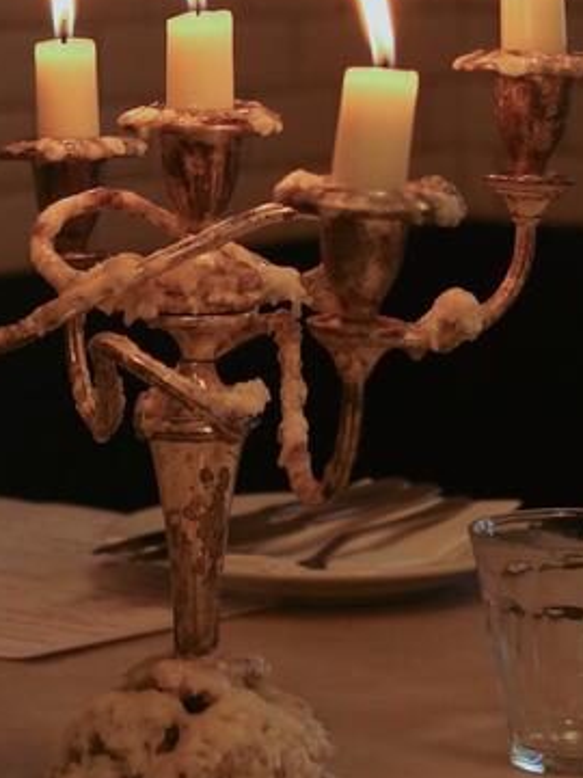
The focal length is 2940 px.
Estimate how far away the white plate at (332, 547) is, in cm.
175.6
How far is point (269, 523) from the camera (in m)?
1.889
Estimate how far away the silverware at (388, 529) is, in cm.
183.8
